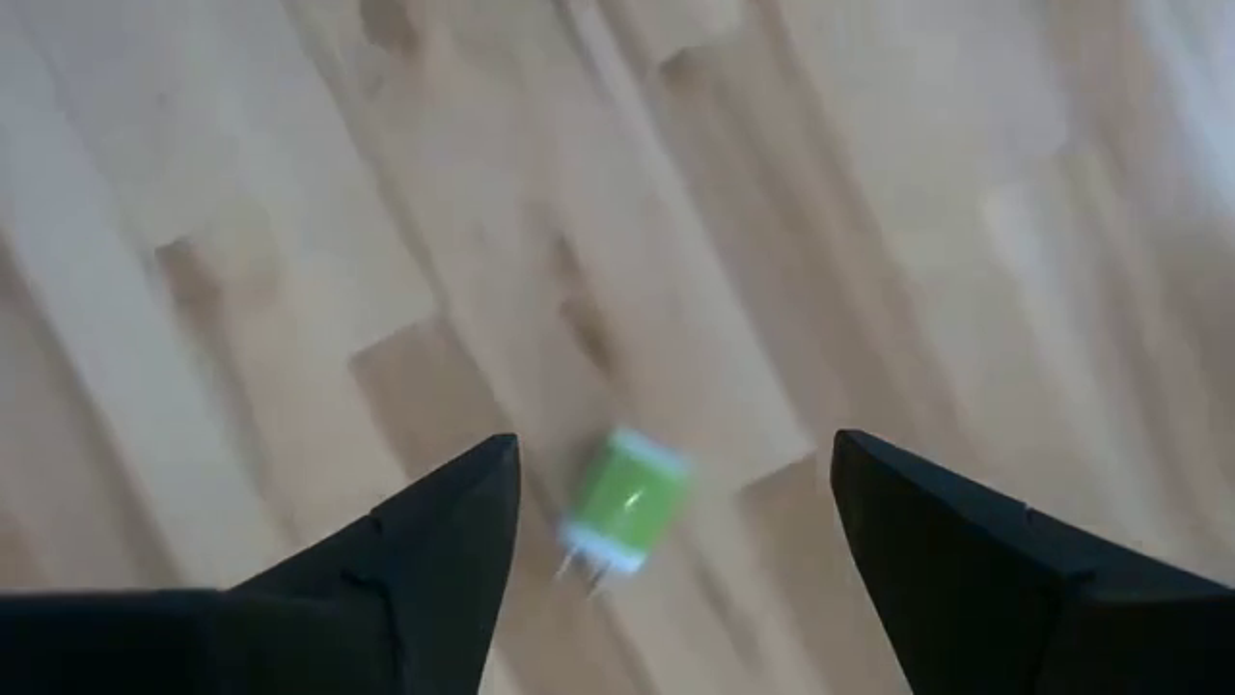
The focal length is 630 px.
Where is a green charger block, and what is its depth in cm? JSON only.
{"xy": [637, 481], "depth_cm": 19.1}
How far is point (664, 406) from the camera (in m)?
0.219
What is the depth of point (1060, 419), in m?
0.218
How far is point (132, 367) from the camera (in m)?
0.220
